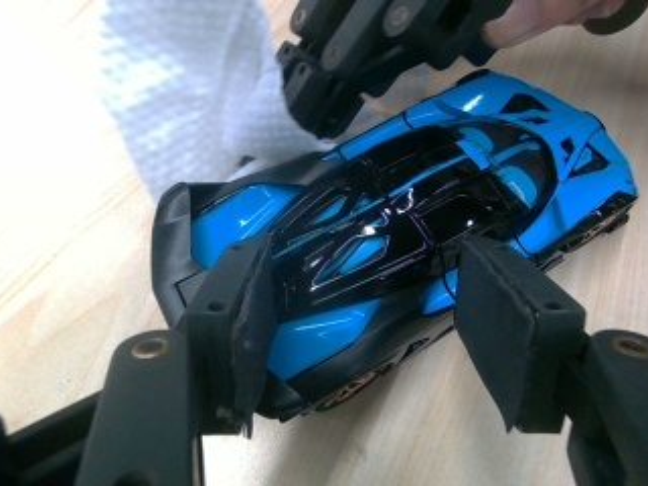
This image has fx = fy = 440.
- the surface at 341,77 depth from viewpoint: 12.1 cm
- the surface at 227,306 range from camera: 6.8 cm
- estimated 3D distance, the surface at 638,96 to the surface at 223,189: 17.6 cm
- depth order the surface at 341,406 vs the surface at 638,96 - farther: The surface at 638,96
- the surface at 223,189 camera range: 10.6 cm
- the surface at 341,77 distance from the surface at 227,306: 7.8 cm
